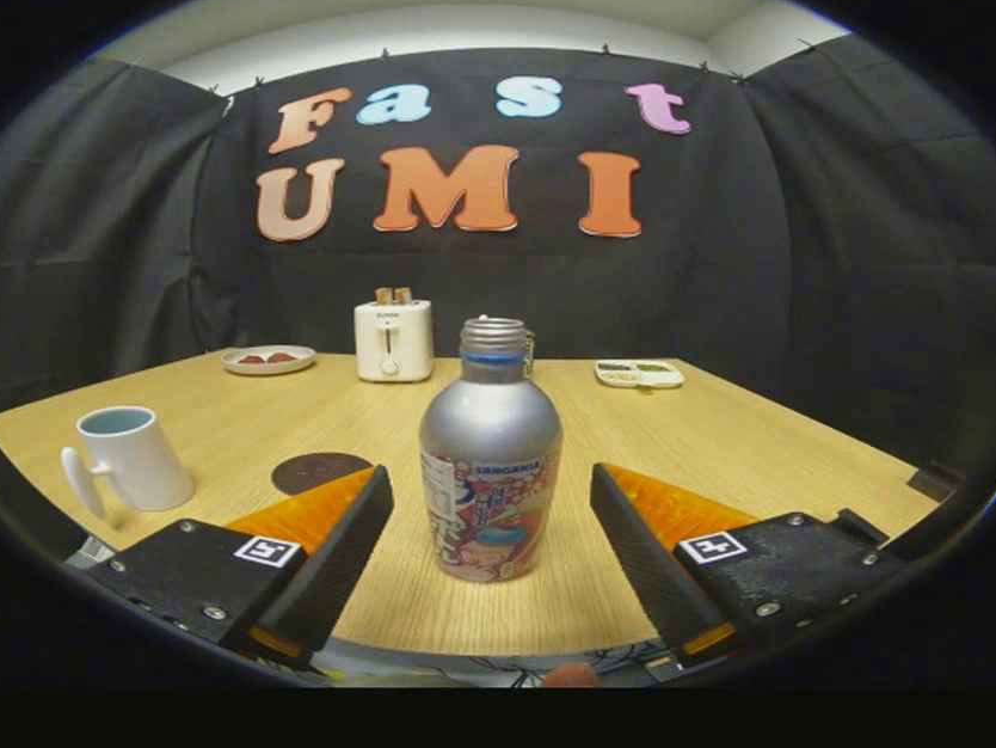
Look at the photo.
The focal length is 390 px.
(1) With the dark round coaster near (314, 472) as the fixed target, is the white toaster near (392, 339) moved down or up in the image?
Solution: down
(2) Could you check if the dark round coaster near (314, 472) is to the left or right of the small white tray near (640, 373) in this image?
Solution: left
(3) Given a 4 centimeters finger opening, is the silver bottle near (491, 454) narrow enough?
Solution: no
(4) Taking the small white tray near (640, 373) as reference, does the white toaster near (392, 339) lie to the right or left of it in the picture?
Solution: left
